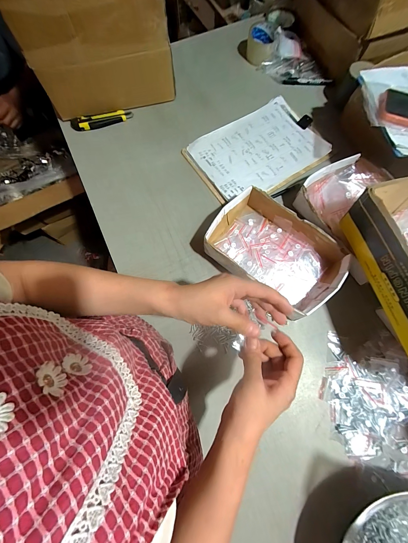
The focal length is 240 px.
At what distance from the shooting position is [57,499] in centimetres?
14.0

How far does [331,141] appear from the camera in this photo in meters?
0.56

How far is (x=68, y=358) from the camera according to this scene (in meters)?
0.22

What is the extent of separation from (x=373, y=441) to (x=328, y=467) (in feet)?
0.29

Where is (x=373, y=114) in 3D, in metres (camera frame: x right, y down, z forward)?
(0.319, -0.297, 0.444)

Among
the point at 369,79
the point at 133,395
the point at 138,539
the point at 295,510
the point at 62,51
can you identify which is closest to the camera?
the point at 138,539

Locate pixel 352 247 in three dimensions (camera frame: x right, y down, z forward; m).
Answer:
(0.275, -0.045, 0.437)

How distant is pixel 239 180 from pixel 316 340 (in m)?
0.38

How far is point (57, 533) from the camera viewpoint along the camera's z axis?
0.428 feet

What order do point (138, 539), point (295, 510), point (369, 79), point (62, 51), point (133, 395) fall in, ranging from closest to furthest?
point (138, 539)
point (133, 395)
point (295, 510)
point (369, 79)
point (62, 51)

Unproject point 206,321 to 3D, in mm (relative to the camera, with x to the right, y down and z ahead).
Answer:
(4, 61, 288)

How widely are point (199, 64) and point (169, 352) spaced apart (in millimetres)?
759

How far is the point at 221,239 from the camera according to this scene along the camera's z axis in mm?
508

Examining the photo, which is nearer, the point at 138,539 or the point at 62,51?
the point at 138,539

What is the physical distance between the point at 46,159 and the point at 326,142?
1.24 metres

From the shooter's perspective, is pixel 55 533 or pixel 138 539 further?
pixel 138 539

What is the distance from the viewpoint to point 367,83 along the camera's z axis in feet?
1.51

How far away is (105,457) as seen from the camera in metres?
0.17

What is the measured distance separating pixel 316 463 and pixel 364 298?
31.2cm

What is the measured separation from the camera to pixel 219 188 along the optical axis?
54.5 centimetres

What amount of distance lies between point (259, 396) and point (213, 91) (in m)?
0.74

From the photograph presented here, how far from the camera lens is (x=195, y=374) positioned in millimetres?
447
